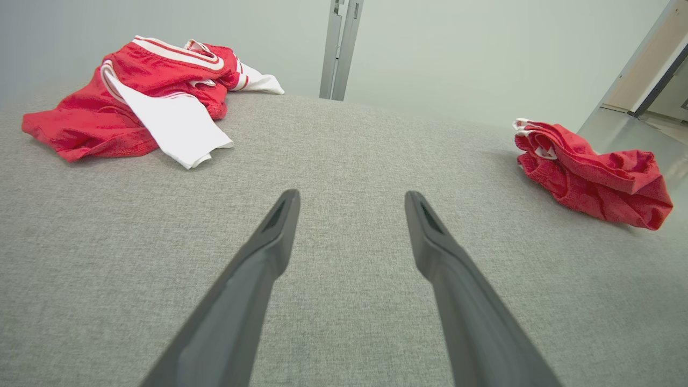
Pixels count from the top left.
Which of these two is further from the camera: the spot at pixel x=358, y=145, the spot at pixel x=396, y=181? the spot at pixel x=358, y=145
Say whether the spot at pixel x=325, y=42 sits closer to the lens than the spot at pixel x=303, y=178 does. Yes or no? no
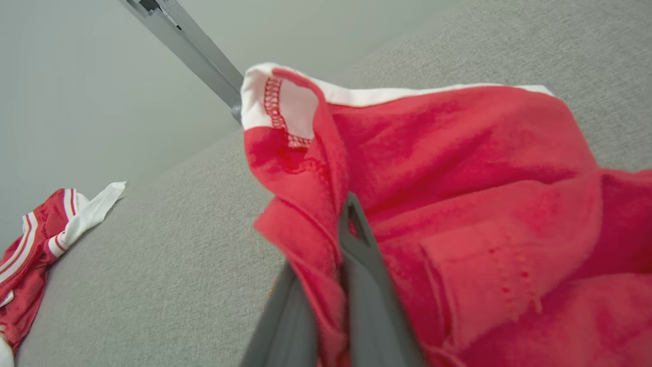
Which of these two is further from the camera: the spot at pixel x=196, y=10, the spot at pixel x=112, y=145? the spot at pixel x=112, y=145
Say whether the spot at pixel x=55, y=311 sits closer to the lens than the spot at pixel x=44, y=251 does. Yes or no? yes
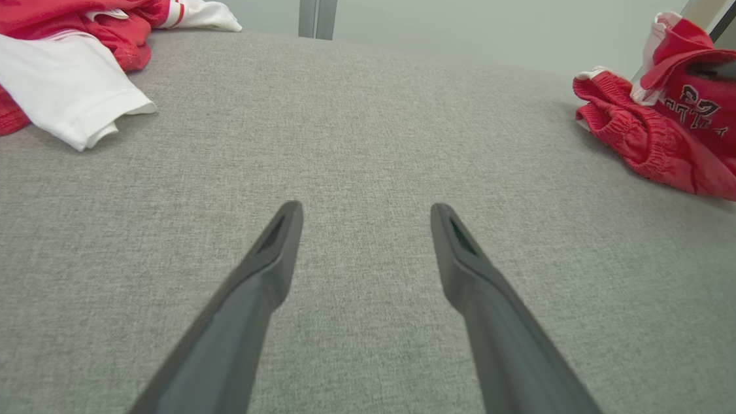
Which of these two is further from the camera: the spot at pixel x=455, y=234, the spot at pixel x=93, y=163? the spot at pixel x=93, y=163
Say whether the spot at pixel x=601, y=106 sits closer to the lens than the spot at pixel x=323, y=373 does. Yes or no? no
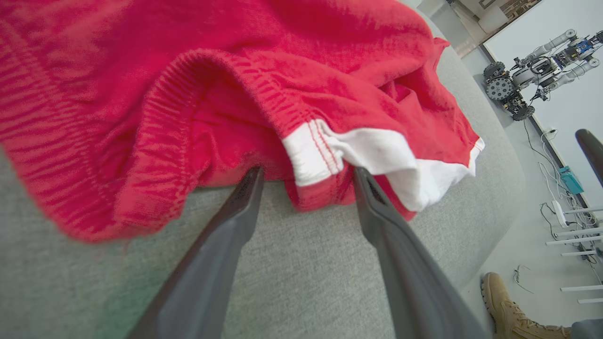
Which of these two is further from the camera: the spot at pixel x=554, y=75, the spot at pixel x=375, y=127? the spot at pixel x=554, y=75
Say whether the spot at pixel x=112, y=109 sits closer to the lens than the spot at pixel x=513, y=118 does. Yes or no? yes
